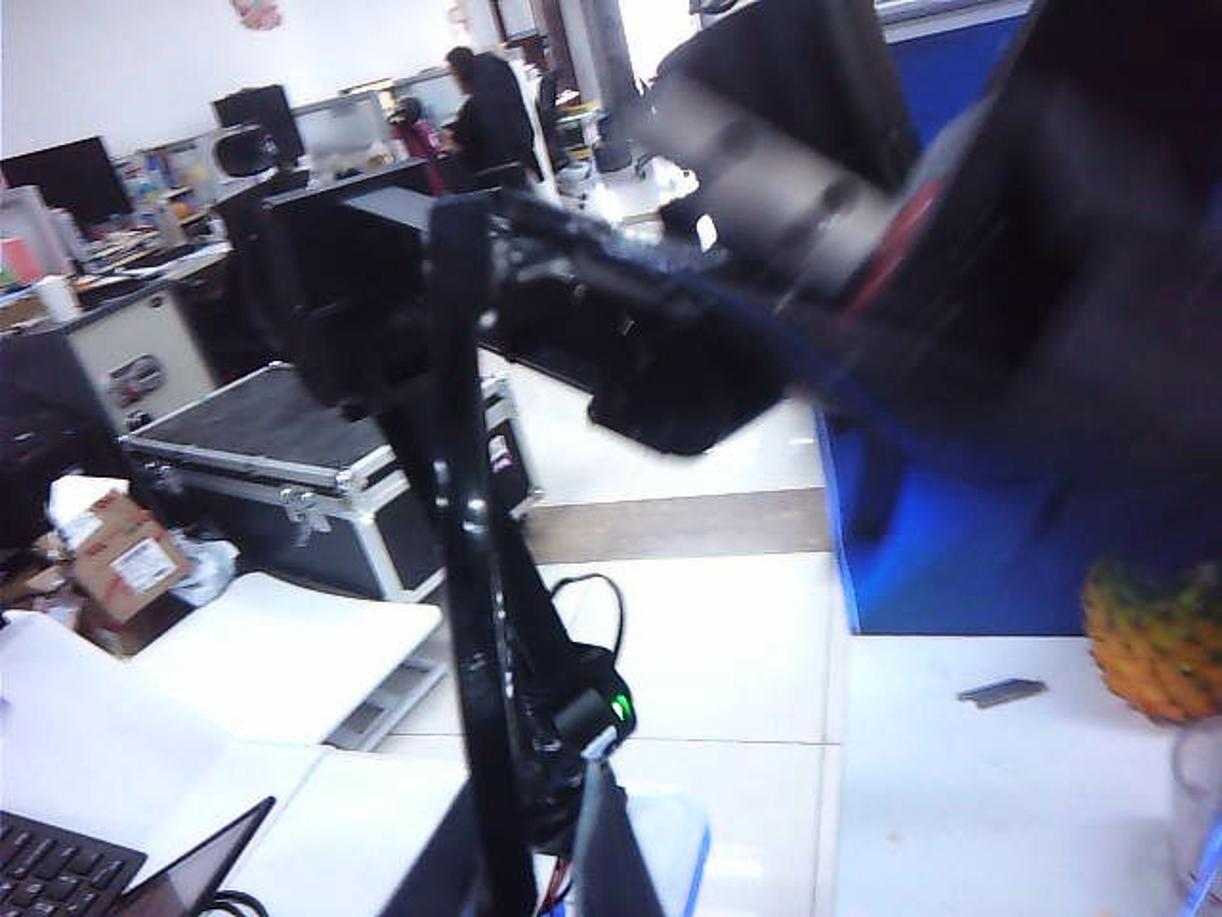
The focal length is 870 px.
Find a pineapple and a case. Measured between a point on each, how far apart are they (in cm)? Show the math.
Pineapple: pixel (1156, 635), depth ≈ 55.2 cm
Case: pixel (302, 486), depth ≈ 246.3 cm
Difference across the image ≈ 124.2 cm
Depth difference = 246.3 − 55.2 = 191.1 cm
Distance = √(difference across the image² + depth difference²) = √(124.2² + 191.1²) = 227.9 cm
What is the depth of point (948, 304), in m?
0.139
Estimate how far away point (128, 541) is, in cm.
264.2
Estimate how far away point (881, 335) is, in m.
0.147
